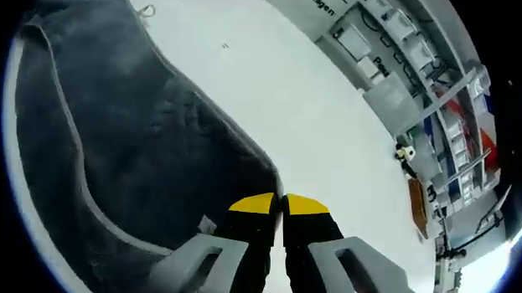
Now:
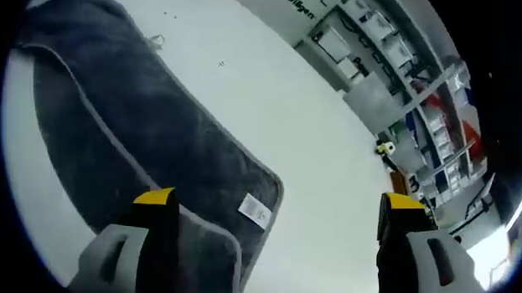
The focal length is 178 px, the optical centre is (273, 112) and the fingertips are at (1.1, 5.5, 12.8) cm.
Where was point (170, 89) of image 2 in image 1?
[148, 59]
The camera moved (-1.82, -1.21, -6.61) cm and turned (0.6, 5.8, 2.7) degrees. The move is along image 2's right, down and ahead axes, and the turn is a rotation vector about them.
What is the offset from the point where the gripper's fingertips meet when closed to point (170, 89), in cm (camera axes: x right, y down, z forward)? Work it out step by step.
Match in image 1: (148, 59)
Lens distortion: too large to triangulate
Estimated depth ≈ 24.2 cm
Right of the camera ≈ -16.2 cm
Down from the camera ≈ -3.7 cm
Offset = (right, down, depth) − fingertips = (-16.2, -3.7, 24.2) − (1.1, 5.5, 12.8) = (-17.3, -9.2, 11.4) cm
Would the fingertips close on that exact spot? no
